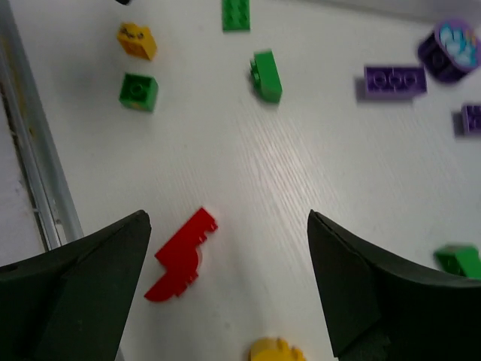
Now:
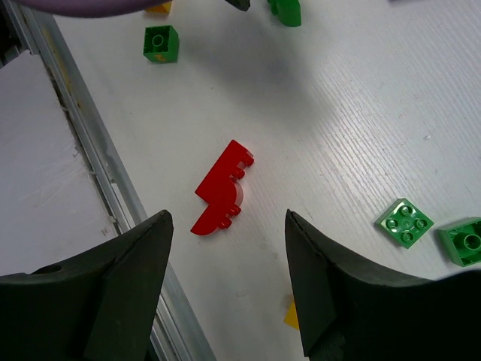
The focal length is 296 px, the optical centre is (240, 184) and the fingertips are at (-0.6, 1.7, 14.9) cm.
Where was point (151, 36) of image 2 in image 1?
[130, 82]
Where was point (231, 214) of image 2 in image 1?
[189, 280]
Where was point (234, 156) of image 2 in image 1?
[201, 225]
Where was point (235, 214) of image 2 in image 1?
[192, 281]
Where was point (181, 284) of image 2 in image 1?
[123, 351]
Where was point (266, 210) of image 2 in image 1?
[223, 278]
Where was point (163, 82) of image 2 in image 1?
[134, 129]
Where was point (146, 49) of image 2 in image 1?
[122, 95]
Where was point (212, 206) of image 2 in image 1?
[170, 272]
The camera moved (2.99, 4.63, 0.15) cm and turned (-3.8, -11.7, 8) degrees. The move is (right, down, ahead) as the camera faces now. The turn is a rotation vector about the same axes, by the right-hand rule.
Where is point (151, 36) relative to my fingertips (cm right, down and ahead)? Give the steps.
Same point in image 1: (130, 82)
Lens distortion: small
Without the rotation = (130, 82) rotated by (3.8, 11.7, -8) degrees = (179, 78)
Parallax in y = 78 - 36 = 42 px
Pixels from centre = 78 - 184 = -106 px
Depth = (focal length * move down - pixels from centre * move ahead) / parallax = (296 * 4.63 - (-106) * 0.15) / 42 = (1370.48 - (-15.9)) / 42 = 1386.38 / 42 = 33.0 cm
Right of the camera ~ -10.1 cm
Down from the camera ~ -16.7 cm
From the fingertips = (right, down, depth) - fingertips = (-10.1, -16.7, 33.0) - (-0.6, 1.7, 14.9) = (-9.5, -18.4, 18.1) cm
Between the fingers? no
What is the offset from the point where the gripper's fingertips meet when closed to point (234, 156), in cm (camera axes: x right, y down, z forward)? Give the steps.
Same point in image 1: (201, 225)
Lens distortion: small
Without the rotation = (201, 225) rotated by (3.8, 11.7, -8) degrees = (266, 206)
Parallax in y = 206 - 156 = 50 px
Pixels from centre = 206 - 184 = 22 px
Depth = (focal length * move down - pixels from centre * move ahead) / parallax = (296 * 4.63 - 22 * 0.15) / 50 = (1370.48 - 3.3) / 50 = 1367.18 / 50 = 27.3 cm
Right of the camera = (x - centre x) * depth / focal length = (234 - 240) * 27.3 / 296 = -0.6 cm
Down from the camera = (y - centre y) * depth / focal length = (156 - 184) * 27.3 / 296 = -2.6 cm
From the fingertips = (right, down, depth) - fingertips = (-0.6, -2.6, 27.3) - (-0.6, 1.7, 14.9) = (0.0, -4.3, 12.4) cm
Between the fingers? no
